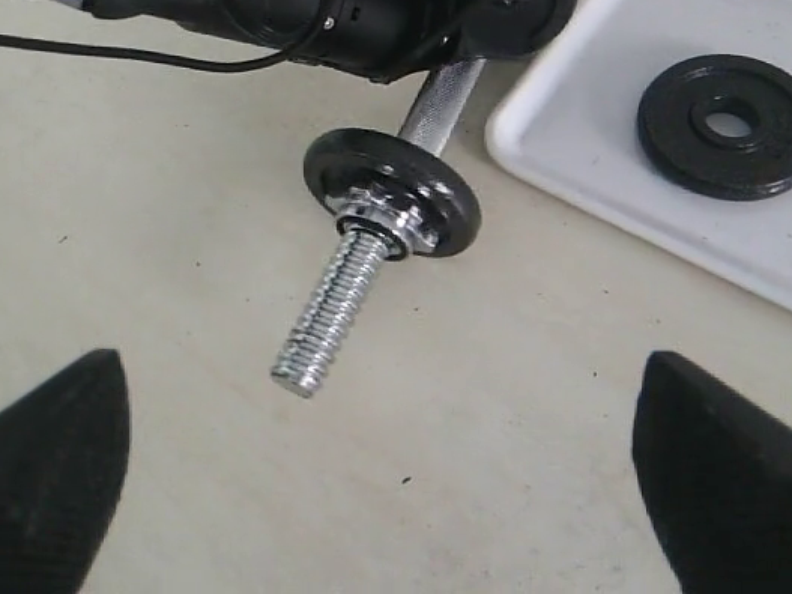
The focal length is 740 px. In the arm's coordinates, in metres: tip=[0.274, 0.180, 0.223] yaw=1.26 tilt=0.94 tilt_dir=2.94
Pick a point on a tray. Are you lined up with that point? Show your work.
Tray: pixel (619, 128)
Going straight down, the gripper lands at: (462, 580)
Error right in the image ≈ 0.103 m
Error up in the image ≈ 0.234 m
Image right, in the arm's axes = (cos(yaw), sin(yaw)) = (cos(1.26), sin(1.26)) = (0.306, 0.952)
Image up, in the arm's axes = (-sin(yaw), cos(yaw)) = (-0.952, 0.306)
Move = error right × image right + error up × image up = 0.103 × (0.306, 0.952) + 0.234 × (-0.952, 0.306) = (-0.191, 0.170) m
Target = tip + move = (0.274, 0.180) + (-0.191, 0.170) = (0.083, 0.350) m
Distance to move = √((-0.191)² + 0.170²) = 0.256 m
Lined up (within 0.02 m)? 0.256 ≥ 0.02, so no
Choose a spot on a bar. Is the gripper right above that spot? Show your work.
Bar: pixel (439, 104)
Going straight down, the gripper lands at: (462, 580)
Error right in the image ≈ 0.003 m
Error up in the image ≈ 0.208 m
Image right, in the arm's axes = (cos(yaw), sin(yaw)) = (cos(1.26), sin(1.26)) = (0.306, 0.952)
Image up, in the arm's axes = (-sin(yaw), cos(yaw)) = (-0.952, 0.306)
Move = error right × image right + error up × image up = 0.003 × (0.306, 0.952) + 0.208 × (-0.952, 0.306) = (-0.197, 0.067) m
Target = tip + move = (0.274, 0.180) + (-0.197, 0.067) = (0.077, 0.247) m
Distance to move = √((-0.197)² + 0.067²) = 0.208 m
Lined up (within 0.02 m)? 0.208 ≥ 0.02, so no
